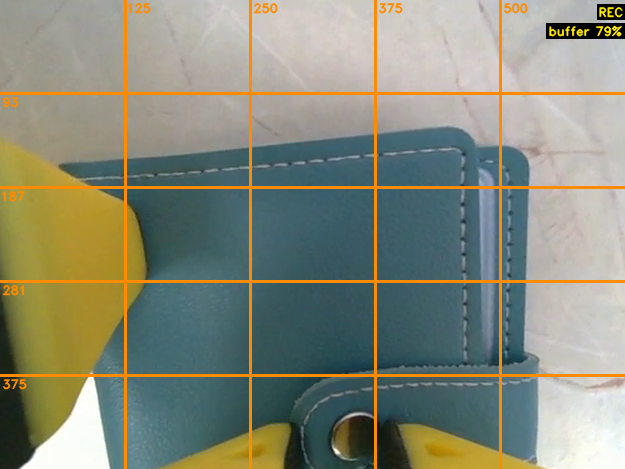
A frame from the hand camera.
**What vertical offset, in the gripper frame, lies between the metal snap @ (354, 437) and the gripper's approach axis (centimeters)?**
In the tool frame, the up-or-down offset from the tool line to the metal snap @ (354, 437) is 0.5 cm up.

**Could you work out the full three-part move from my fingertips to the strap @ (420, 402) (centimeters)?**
To land the fingertips on the strap @ (420, 402), translate the gripper 1.4 cm to the right, 1.1 cm up and 0.1 cm forward.

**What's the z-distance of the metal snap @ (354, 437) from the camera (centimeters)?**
The metal snap @ (354, 437) sits 8.9 cm from the camera.

